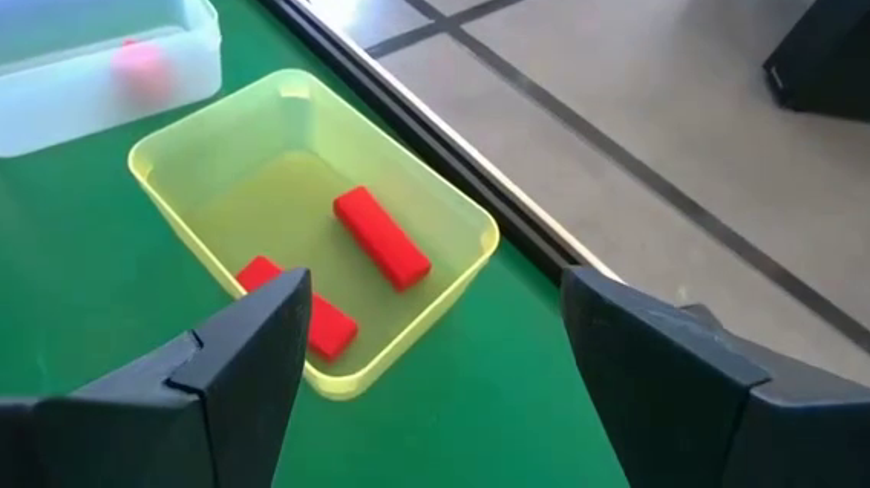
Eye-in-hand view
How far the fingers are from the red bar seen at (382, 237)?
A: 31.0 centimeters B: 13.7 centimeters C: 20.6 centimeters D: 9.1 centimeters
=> C
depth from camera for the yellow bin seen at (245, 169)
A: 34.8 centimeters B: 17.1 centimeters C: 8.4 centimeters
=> A
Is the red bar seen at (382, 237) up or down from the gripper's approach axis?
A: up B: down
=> B
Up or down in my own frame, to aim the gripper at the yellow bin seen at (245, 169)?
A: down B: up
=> A
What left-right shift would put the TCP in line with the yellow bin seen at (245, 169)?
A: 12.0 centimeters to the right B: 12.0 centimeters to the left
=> B
